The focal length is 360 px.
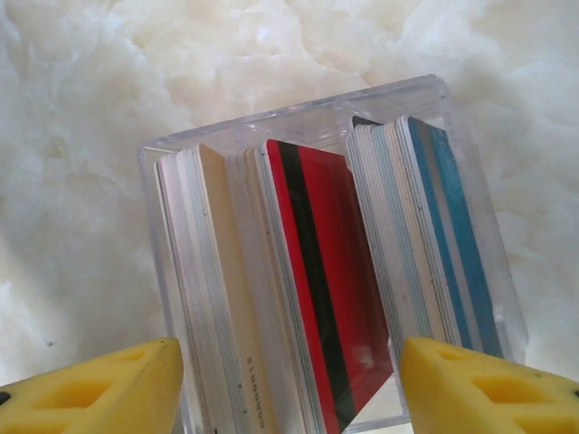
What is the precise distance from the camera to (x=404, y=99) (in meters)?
0.159

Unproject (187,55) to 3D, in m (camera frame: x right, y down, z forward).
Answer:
(-0.054, -0.087, 0.187)

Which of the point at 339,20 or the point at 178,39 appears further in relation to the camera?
the point at 178,39

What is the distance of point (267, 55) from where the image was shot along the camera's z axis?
0.176 meters

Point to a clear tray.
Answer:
[298,117]

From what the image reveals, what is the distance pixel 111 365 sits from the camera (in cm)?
7.4

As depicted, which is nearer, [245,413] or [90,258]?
[245,413]

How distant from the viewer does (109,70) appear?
7.81 inches

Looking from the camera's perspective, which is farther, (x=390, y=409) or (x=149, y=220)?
(x=149, y=220)

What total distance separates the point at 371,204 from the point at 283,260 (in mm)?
32

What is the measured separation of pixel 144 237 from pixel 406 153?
0.143 meters

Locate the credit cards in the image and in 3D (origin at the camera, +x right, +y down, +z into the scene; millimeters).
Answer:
(321, 271), at (9, 15, 106)

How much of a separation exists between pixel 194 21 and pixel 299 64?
0.064m

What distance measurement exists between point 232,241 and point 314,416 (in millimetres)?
51

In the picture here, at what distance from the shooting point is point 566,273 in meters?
0.141

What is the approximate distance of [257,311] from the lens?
0.098 metres

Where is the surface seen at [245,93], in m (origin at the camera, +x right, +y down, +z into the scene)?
(-0.022, -0.064, 0.178)

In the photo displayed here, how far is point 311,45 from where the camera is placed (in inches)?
6.70

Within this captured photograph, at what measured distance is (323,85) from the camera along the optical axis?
16.8cm
